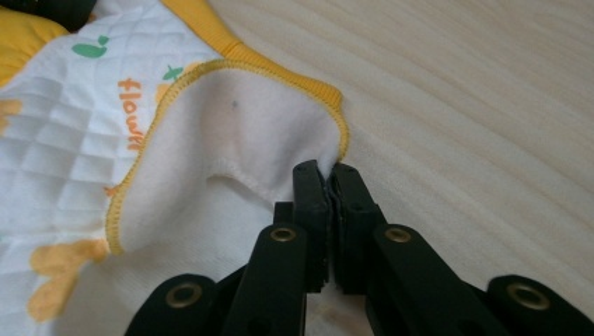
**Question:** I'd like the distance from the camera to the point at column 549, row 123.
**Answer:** Approximately 127 millimetres.

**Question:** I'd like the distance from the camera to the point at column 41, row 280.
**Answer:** Approximately 87 millimetres.

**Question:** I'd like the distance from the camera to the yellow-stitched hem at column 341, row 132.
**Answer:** Approximately 104 millimetres.

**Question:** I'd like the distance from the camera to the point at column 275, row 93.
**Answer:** Approximately 106 millimetres.

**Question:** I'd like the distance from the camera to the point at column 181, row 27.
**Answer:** Approximately 125 millimetres.

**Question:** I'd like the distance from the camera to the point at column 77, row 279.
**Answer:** Approximately 89 millimetres.

